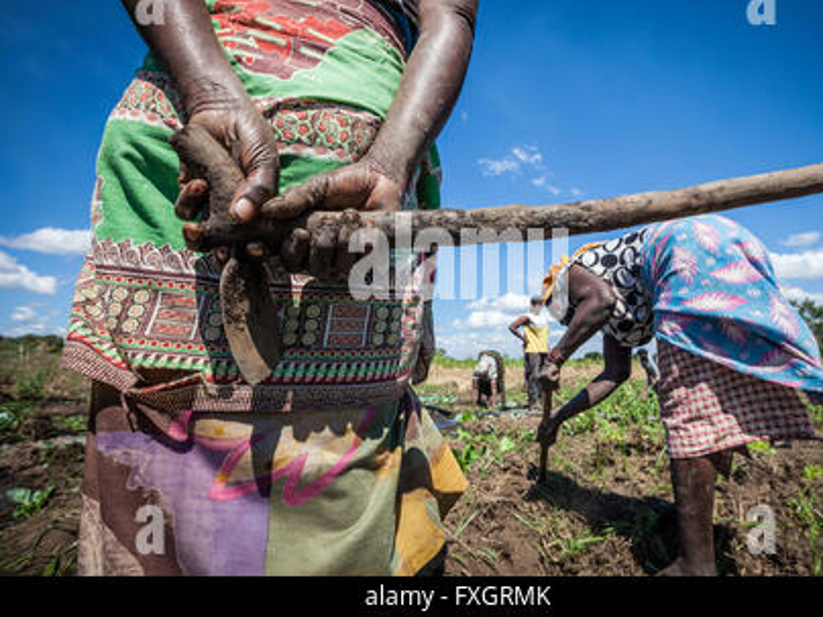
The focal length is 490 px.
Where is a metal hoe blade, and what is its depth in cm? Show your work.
Location: (249, 318)
Edges: (237, 253), (261, 381)
Span in the image = sqrt((261 - 237)**2 + (381 - 253)**2) = 130 px
Physical span ~ 15.6 cm
Distance from the camera = focal length * physical span / span in the image = 490 * 15.6 / 130 = 58.8 cm
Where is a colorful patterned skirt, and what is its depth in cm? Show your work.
Location: (263, 491)
Edges: (84, 495), (463, 487)
Span in the image = sqrt((463 - 84)**2 + (495 - 487)**2) = 379 px
Physical span ~ 48.0 cm
Distance from the camera = focal length * physical span / span in the image = 490 * 48.0 / 379 = 62.1 cm
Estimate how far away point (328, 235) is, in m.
0.565
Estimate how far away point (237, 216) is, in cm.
53.3
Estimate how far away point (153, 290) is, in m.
0.606
